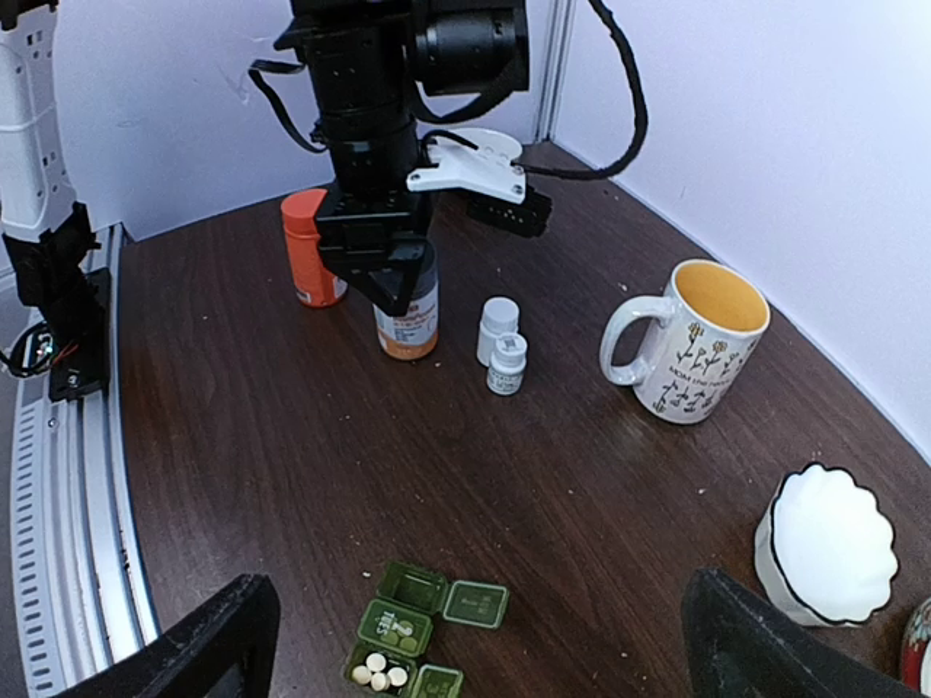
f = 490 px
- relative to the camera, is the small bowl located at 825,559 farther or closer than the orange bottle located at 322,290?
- closer
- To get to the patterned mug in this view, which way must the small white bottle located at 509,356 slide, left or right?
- right
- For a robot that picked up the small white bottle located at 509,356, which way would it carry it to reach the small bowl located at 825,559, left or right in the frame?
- right
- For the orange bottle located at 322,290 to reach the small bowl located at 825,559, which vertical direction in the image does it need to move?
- down
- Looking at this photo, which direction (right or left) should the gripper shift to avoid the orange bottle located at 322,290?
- right
